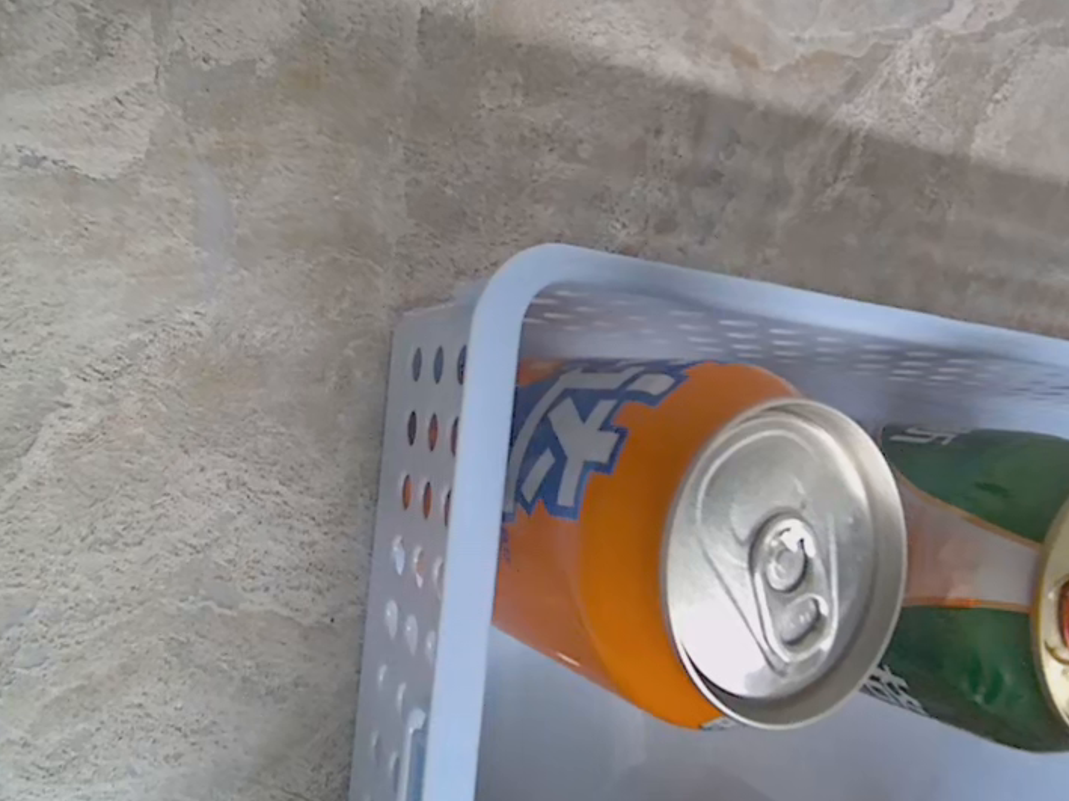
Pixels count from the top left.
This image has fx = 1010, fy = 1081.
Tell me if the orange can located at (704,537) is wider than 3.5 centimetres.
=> yes
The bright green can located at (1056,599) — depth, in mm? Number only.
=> 202
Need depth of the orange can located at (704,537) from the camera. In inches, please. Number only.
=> 7
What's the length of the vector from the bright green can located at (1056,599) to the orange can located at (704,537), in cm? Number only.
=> 9
